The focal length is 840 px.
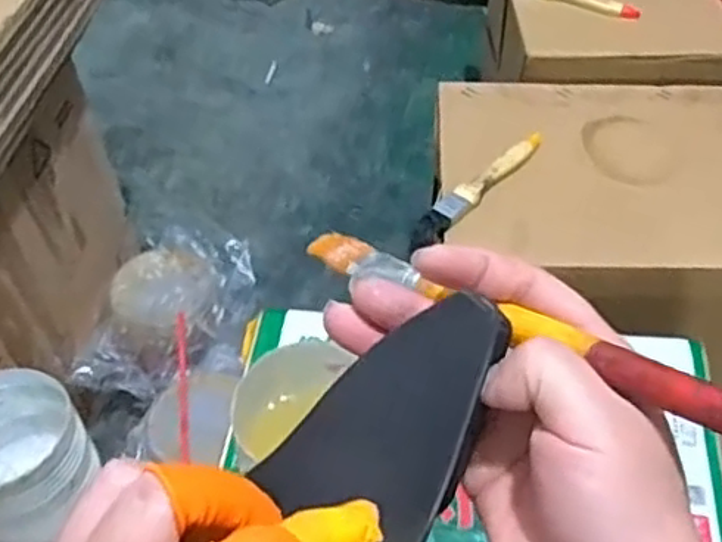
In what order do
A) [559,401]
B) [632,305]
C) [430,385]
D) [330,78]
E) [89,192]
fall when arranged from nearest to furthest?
[559,401]
[430,385]
[632,305]
[89,192]
[330,78]

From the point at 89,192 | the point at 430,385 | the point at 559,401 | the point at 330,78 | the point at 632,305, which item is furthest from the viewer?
the point at 330,78

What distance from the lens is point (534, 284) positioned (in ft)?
0.96

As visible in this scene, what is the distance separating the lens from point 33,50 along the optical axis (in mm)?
672

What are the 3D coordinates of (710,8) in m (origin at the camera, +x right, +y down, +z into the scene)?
(0.389, -0.293, 0.884)

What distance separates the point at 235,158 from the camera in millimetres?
1114

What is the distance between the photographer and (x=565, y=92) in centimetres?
82.3

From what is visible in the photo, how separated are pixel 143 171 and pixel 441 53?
1.526ft

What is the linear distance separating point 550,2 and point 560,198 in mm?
283

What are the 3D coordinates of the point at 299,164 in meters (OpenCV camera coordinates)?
(-0.077, -0.139, 1.091)

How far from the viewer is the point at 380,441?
280 millimetres

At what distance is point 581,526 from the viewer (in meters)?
0.24

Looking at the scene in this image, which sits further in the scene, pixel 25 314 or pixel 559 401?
pixel 25 314

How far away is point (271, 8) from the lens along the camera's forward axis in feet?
4.29

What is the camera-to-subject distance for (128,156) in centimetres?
112.0

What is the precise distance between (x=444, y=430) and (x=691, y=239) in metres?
0.48

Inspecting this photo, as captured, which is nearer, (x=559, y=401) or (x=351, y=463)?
(x=559, y=401)

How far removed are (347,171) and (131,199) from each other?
0.27 meters

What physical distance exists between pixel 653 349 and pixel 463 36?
78.5 cm

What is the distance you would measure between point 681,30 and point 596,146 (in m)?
0.23

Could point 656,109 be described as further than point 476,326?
Yes

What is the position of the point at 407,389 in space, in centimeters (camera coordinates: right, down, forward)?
(1.6, 3.9, 27.9)

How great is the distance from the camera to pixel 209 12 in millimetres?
1316
